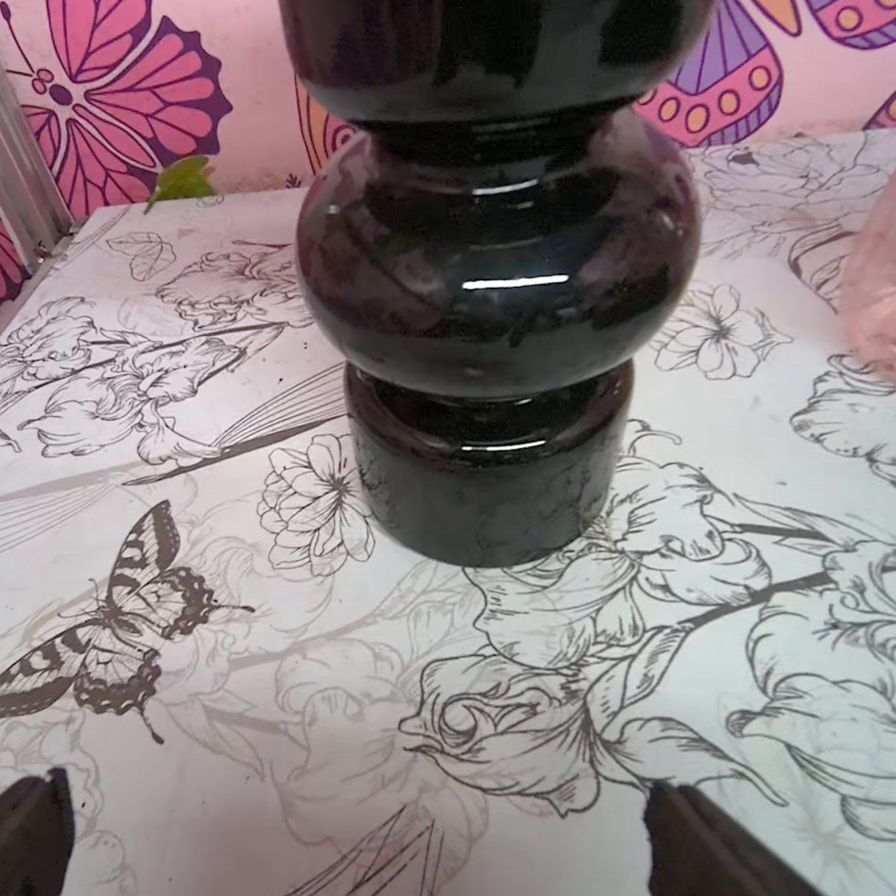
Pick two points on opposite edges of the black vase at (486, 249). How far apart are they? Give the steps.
Physical size ~ 9.8 cm
Opposite edges: (298, 249), (697, 249)
Apparent size = 697 - 298 = 399 px
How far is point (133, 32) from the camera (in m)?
0.395
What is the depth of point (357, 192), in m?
0.150
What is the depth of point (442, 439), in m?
0.174
